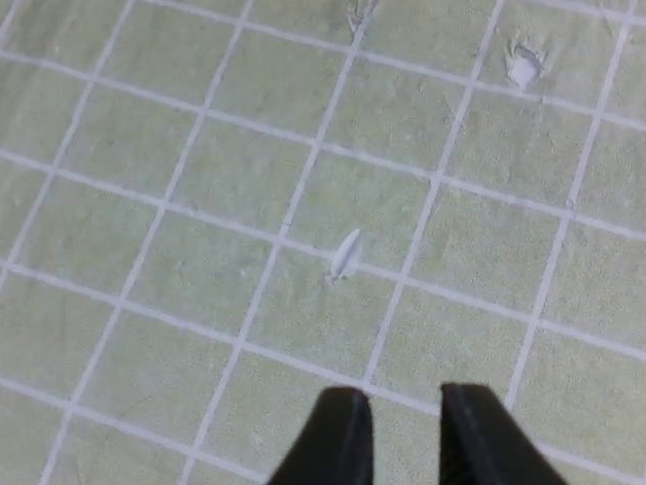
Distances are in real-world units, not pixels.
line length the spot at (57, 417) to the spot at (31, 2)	17.1 centimetres.
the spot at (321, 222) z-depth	34.0 centimetres.
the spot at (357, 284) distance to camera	33.1 centimetres.
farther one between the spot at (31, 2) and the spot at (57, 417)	The spot at (31, 2).
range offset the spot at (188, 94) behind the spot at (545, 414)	5.8 centimetres.
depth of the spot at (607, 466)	29.8 centimetres.
